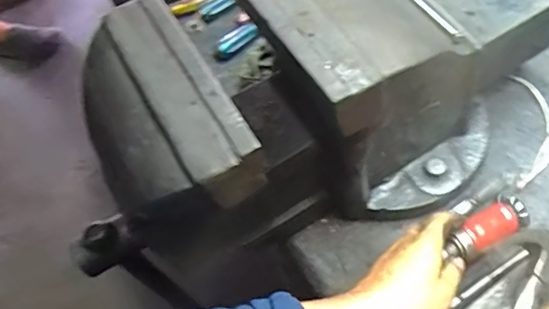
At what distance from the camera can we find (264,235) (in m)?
0.599

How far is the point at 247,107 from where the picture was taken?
0.543 metres

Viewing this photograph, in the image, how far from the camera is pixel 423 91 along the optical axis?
480 millimetres

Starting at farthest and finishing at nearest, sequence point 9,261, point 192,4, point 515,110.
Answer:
1. point 9,261
2. point 192,4
3. point 515,110

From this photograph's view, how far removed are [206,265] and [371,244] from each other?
18.0cm

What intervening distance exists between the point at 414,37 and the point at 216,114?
0.177 metres

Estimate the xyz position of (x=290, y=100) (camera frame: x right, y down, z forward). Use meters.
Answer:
(0.018, -0.055, 0.534)

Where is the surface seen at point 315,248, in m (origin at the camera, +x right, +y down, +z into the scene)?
(0.049, 0.108, 0.617)

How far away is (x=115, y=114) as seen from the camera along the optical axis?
45.3 cm

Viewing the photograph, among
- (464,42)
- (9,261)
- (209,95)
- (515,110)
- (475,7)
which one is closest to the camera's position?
(209,95)

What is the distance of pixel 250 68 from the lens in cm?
72.7

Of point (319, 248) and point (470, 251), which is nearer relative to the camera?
point (470, 251)

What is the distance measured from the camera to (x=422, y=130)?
564mm

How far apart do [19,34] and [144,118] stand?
1851 mm

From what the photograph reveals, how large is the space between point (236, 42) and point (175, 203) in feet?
1.380

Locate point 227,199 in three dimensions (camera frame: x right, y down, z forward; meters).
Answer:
(-0.032, 0.033, 0.410)

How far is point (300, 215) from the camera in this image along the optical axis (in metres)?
0.603

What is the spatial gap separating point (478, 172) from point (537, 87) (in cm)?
16.2

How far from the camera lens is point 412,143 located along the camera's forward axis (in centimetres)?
57.6

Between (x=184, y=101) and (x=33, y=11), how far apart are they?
1879 millimetres

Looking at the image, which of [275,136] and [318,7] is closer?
[318,7]

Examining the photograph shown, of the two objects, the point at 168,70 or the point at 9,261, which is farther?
the point at 9,261

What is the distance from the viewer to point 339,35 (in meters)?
0.422
